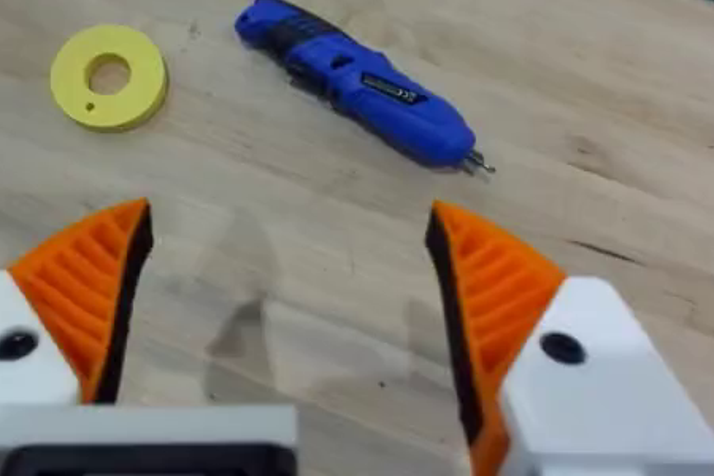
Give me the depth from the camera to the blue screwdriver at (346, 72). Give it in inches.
16.8 in or so.
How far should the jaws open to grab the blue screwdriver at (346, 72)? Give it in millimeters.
Close to 51 mm.
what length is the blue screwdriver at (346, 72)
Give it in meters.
That's around 0.219 m.
